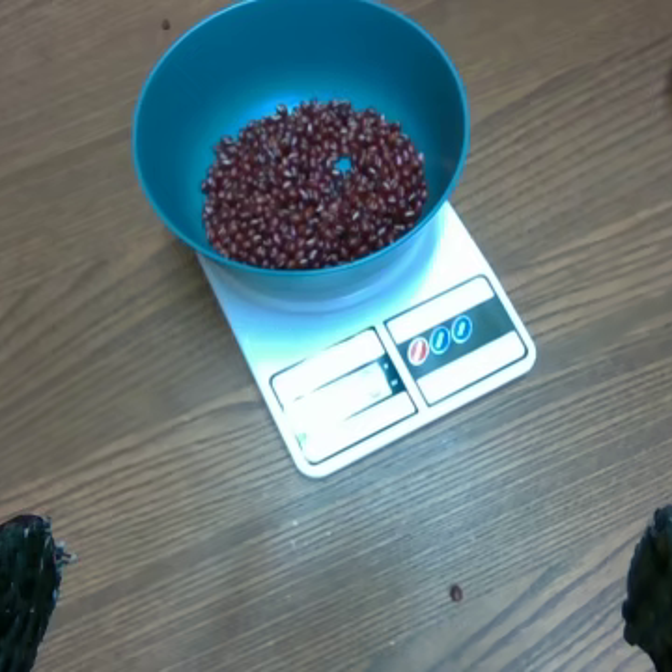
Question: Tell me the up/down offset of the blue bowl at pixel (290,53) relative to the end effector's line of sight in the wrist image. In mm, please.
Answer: Up: 66 mm

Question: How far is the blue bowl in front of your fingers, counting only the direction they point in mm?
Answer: 318 mm

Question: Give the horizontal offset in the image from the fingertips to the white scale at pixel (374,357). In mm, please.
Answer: Right: 12 mm

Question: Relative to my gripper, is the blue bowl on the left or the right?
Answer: Left

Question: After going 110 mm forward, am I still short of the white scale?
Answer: Yes

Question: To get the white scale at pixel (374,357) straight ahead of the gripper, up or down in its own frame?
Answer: Down

